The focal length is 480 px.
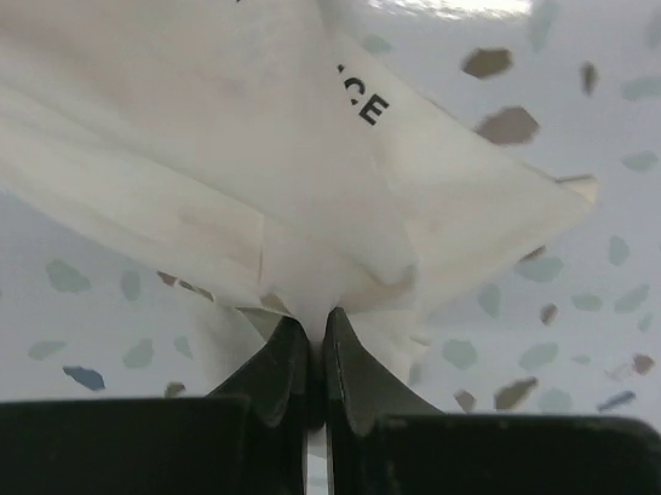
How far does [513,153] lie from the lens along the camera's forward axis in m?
0.151

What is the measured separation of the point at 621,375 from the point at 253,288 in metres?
0.155

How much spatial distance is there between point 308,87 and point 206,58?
28mm

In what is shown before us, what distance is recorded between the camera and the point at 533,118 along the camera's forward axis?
0.147 metres

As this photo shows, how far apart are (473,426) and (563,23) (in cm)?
13.9

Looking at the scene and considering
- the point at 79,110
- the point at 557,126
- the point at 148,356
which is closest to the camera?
the point at 79,110

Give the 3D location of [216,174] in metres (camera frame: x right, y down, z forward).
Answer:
(-0.033, -0.021, 0.139)

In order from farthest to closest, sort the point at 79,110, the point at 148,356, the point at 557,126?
the point at 148,356 → the point at 557,126 → the point at 79,110

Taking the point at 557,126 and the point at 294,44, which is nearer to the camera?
the point at 294,44

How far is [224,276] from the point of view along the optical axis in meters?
0.147

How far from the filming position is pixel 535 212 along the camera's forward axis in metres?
0.155

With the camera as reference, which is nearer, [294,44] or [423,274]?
[294,44]

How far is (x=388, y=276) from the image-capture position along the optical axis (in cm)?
15.3

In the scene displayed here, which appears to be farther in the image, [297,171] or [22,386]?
[22,386]

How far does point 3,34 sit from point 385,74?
10.0 cm

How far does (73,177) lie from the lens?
5.40 inches

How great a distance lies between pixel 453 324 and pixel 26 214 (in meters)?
0.149

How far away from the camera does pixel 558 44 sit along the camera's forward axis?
138 millimetres

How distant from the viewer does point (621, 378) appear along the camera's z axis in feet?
0.636

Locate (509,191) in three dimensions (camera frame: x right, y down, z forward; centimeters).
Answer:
(5.6, -1.8, 15.2)

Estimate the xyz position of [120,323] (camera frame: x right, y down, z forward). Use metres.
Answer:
(-0.074, 0.027, 0.165)

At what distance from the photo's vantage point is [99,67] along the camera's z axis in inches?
4.90

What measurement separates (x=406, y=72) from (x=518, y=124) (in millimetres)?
39
